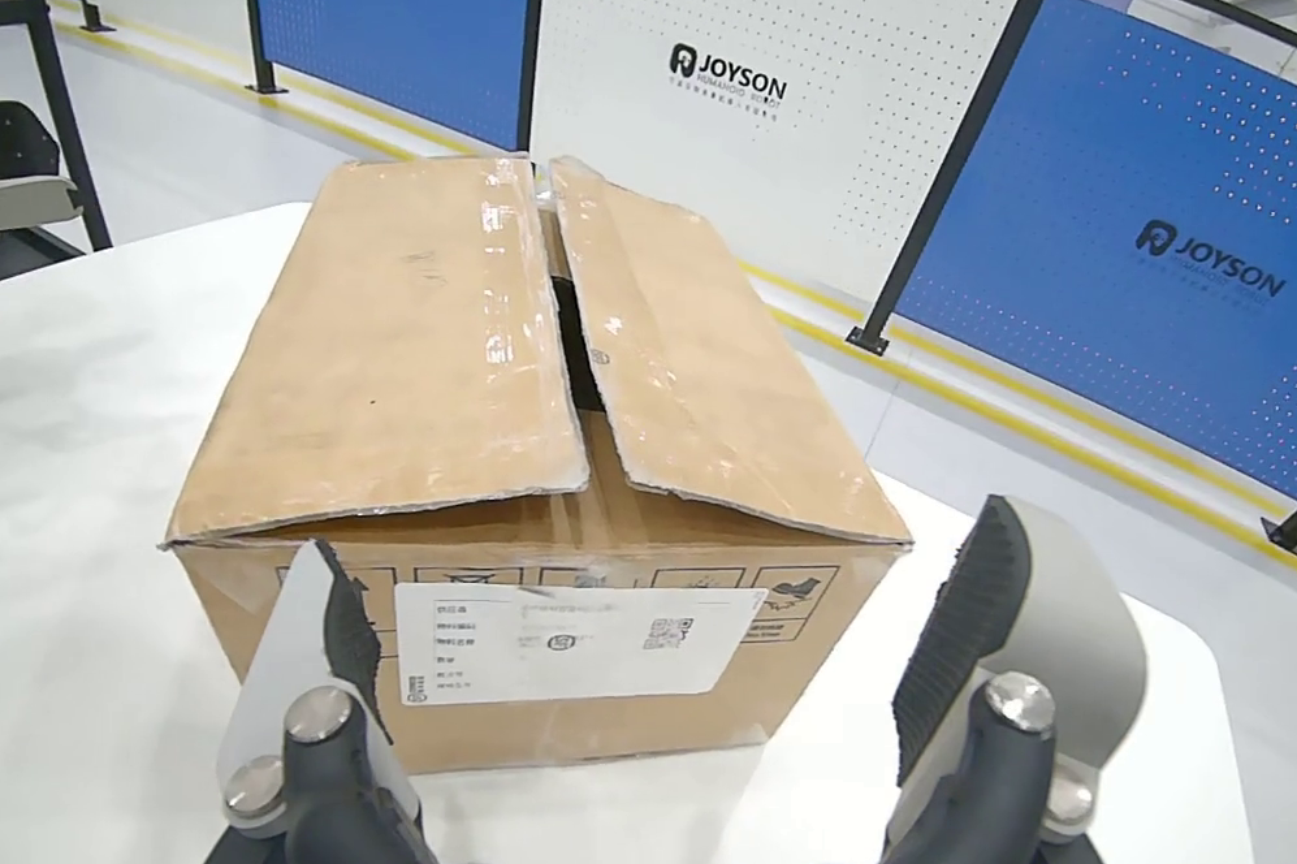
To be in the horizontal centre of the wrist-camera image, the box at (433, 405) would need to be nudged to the right.
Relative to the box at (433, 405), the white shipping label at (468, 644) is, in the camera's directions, 0.4 in to the right, 3.5 in down and 0.4 in forward.
